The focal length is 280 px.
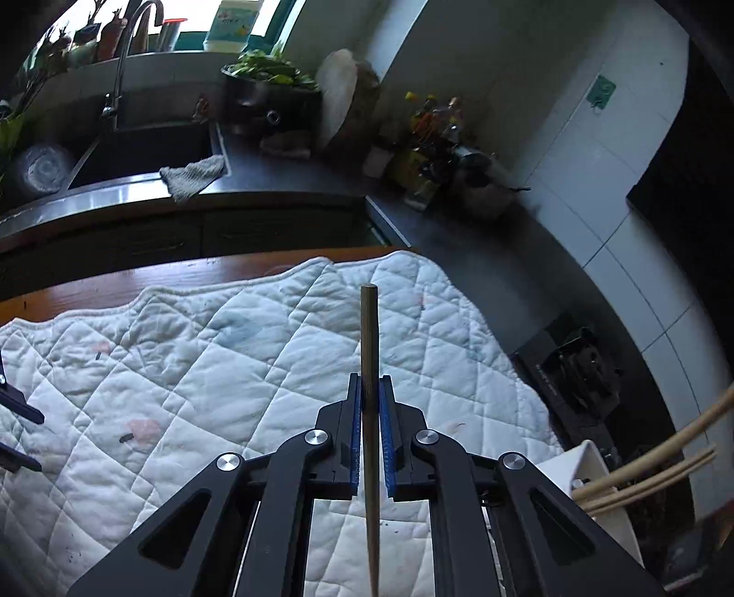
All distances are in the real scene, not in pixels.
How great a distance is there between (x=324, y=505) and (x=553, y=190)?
982 millimetres

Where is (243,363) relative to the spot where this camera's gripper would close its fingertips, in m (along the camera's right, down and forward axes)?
(-0.112, 0.010, 0.108)

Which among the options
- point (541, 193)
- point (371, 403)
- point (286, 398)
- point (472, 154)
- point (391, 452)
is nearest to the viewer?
point (391, 452)

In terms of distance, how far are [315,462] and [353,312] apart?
25.4 centimetres

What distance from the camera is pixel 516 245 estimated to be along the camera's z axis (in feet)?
2.705

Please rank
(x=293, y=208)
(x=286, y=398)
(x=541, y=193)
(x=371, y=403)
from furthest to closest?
(x=541, y=193) > (x=293, y=208) > (x=286, y=398) > (x=371, y=403)

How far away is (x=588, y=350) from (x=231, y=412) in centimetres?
68.3

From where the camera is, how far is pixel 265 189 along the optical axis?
1.557 ft

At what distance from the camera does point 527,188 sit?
72.6cm

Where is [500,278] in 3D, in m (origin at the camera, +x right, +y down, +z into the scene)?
(0.317, -0.080, 0.611)

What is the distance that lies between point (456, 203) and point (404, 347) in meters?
0.629

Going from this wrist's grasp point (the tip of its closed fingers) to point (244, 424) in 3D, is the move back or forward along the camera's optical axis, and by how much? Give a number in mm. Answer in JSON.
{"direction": "forward", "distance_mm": 73}

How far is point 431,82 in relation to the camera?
0.654 meters

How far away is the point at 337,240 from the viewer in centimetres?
67.7

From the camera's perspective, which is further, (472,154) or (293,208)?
(472,154)

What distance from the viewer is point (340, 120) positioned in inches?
20.87

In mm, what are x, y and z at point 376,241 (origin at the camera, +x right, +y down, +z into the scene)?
(24, -154, 602)

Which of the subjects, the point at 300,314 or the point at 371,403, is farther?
the point at 300,314

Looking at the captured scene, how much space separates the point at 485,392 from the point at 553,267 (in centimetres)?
64.6

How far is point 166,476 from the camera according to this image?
0.477 feet

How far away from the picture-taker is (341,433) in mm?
82

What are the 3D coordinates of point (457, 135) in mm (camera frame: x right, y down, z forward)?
(237, -457, 599)

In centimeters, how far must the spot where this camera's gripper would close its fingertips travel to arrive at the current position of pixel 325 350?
15.8

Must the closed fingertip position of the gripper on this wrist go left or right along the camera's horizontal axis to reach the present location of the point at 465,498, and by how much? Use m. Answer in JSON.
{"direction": "right", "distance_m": 0.022}

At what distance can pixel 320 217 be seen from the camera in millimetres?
594

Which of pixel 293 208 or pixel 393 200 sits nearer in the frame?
pixel 293 208

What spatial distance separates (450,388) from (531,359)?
0.814 ft
